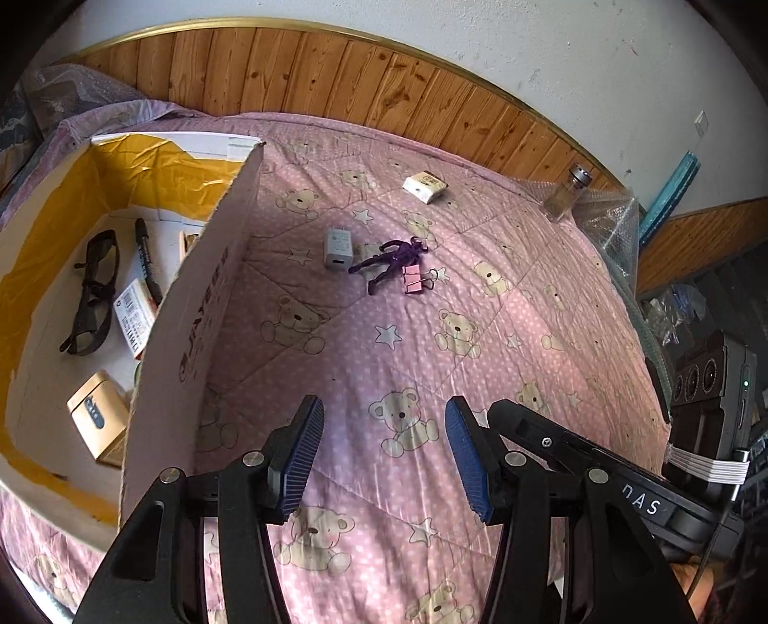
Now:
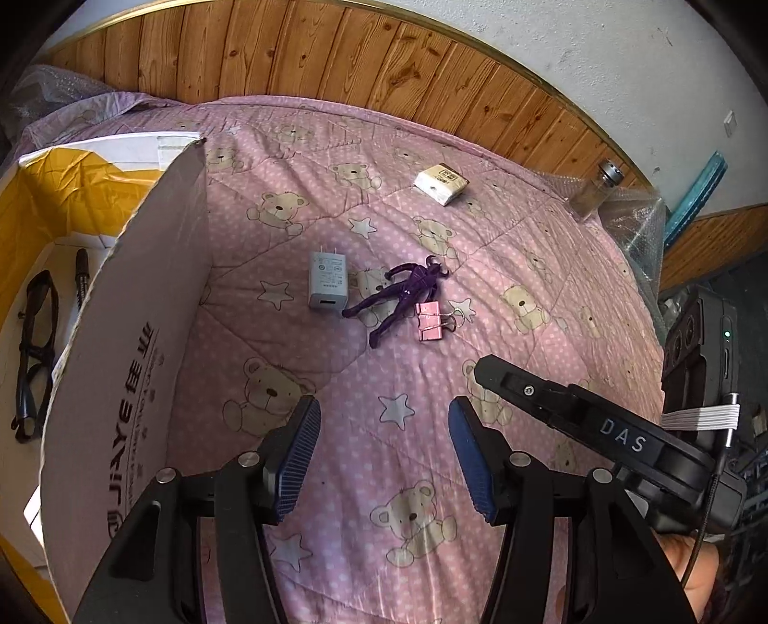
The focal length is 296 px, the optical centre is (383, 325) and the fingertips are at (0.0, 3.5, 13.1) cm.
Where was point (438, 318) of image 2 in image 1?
[418, 277]
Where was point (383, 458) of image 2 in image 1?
[379, 366]
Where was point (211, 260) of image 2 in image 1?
[250, 232]
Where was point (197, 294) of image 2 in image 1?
[242, 254]
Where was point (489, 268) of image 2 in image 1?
[462, 248]
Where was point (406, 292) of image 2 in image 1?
[395, 259]
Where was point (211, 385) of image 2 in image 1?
[252, 312]
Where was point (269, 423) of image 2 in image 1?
[294, 337]
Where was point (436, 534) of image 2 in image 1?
[421, 434]
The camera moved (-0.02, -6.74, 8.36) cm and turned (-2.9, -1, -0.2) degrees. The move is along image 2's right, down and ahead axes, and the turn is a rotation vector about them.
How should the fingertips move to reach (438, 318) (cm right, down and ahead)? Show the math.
Match in image 1: (418, 277)
Lens distortion: small
Corrected for the turn = (418, 277) rotated by (2.9, 1, 0.2) degrees = (424, 261)
Disparity in y = 261 - 318 = -57 px
Pixels from centre = 261 - 325 = -64 px
Depth = (focal length * move down - pixels from centre * move ahead) / disparity = (296 * (-6.74) - (-64) * 8.36) / (-57) = (-1995.04 - (-535.04)) / (-57) = -1460 / (-57) = 25.6 cm
Right of the camera = (x - centre x) * depth / focal length = (438 - 383) * 25.6 / 296 = 4.8 cm
Down from the camera = (y - centre y) * depth / focal length = (318 - 325) * 25.6 / 296 = -0.6 cm
Offset = (right, down, depth) - fingertips = (4.8, -0.6, 25.6) - (0.0, 3.5, 13.1) = (4.8, -4.1, 12.5) cm
Would closing now pinch that exact spot? no
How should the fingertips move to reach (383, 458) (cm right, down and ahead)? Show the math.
Match in image 1: (379, 366)
Lens distortion: too large to triangulate
Estimated depth ~ 19.1 cm
Right of the camera ~ 0.0 cm
Down from the camera ~ 9.2 cm
Offset = (right, down, depth) - fingertips = (0.0, 9.2, 19.1) - (0.0, 3.5, 13.1) = (0.0, 5.7, 6.0) cm
Would closing now pinch that exact spot? no
